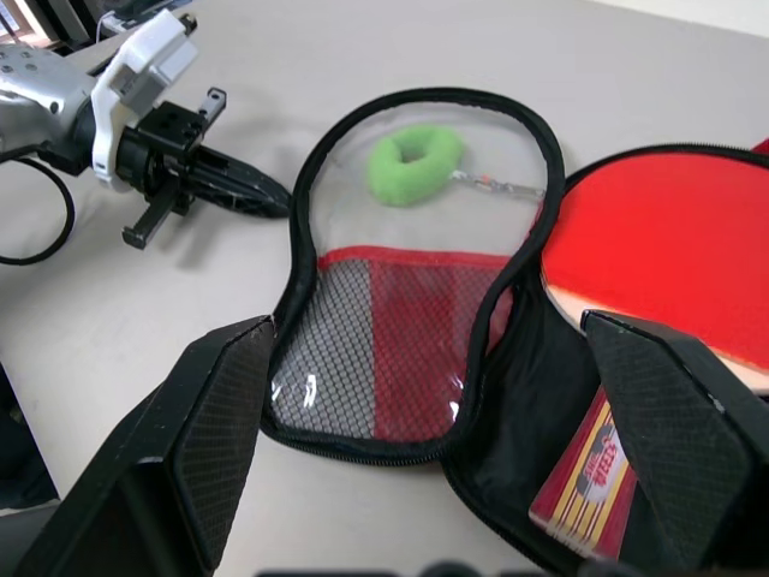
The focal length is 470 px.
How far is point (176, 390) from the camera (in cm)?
7.0
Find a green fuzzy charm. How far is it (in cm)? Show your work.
Pixel: (412, 162)
Edges: (369, 184), (462, 140)
Apparent size = sqrt((462 - 369)^2 + (184 - 140)^2) = 103 px
True size ≈ 7.6 cm
Distance from the camera = focal length * true size / apparent size = 470 * 7.6 / 103 = 34.7 cm
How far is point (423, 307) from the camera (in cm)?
26.9
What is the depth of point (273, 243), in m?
0.323
